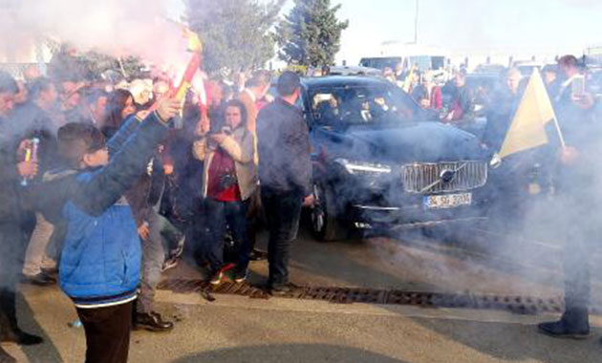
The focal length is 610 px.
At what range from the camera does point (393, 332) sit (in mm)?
4574

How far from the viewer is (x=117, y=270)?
9.75ft

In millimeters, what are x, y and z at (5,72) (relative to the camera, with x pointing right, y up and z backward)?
(-2200, 814, -4516)

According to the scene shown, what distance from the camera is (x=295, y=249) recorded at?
6758mm

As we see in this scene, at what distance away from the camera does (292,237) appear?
5.47m

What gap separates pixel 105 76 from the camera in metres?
6.82

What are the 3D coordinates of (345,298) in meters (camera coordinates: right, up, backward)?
(0.39, -1.02, -5.29)

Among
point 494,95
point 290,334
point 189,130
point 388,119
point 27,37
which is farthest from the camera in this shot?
point 494,95

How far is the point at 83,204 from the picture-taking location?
9.30ft

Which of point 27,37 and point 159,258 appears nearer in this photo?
point 27,37

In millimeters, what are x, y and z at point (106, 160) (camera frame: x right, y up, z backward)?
(-993, 110, -3102)

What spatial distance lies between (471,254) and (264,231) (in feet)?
8.84

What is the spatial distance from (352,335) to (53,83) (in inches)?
142

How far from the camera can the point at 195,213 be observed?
6141 mm

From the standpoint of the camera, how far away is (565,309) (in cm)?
446

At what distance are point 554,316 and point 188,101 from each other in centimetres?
397

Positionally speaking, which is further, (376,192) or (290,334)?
(376,192)

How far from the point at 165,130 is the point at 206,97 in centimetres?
351

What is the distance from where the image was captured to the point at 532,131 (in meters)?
4.32

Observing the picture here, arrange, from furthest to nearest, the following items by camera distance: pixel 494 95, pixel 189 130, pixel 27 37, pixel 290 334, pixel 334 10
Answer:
pixel 334 10
pixel 494 95
pixel 189 130
pixel 290 334
pixel 27 37

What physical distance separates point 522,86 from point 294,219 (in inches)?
166

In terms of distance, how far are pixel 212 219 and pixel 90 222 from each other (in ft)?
9.22

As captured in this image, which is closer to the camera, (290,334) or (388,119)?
(290,334)
